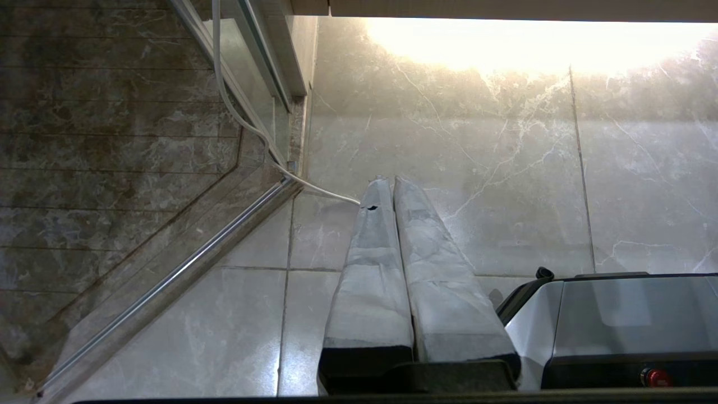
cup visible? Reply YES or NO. NO.
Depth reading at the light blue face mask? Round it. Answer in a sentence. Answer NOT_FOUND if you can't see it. NOT_FOUND
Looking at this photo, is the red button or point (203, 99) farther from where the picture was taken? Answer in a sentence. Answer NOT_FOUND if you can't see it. I'd go with point (203, 99).
